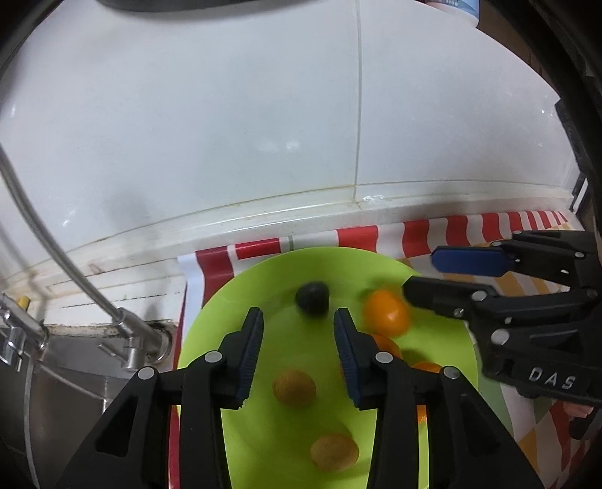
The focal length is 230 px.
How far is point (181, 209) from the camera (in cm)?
18.9
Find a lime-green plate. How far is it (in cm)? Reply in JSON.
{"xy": [268, 437], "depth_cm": 11.6}
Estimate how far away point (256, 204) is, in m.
0.200
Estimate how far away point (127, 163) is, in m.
0.143
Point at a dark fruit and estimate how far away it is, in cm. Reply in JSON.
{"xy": [312, 298], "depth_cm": 17.8}
